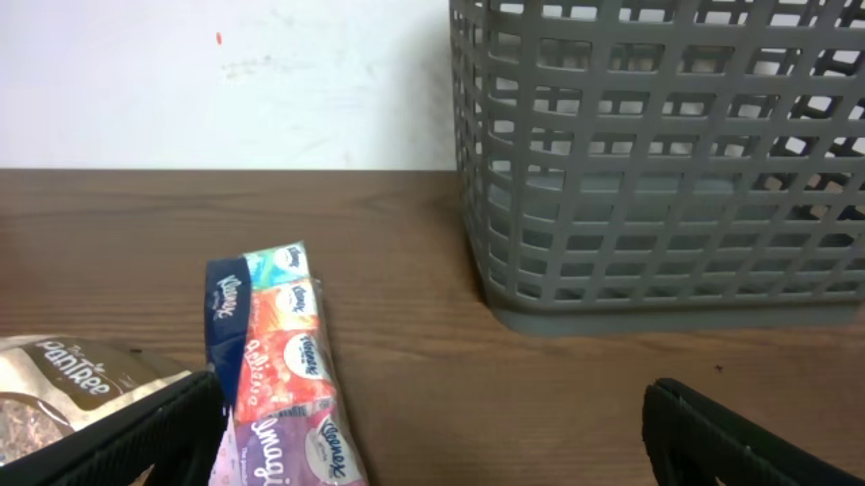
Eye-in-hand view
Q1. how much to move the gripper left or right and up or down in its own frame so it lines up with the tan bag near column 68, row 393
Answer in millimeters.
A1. left 207 millimeters, down 112 millimeters

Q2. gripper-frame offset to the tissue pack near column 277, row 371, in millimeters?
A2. left 83 millimeters, down 90 millimeters, forward 106 millimeters

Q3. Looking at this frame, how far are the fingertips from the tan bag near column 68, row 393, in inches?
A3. 10.3 inches

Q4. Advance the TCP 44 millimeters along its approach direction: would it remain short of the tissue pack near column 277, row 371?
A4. yep

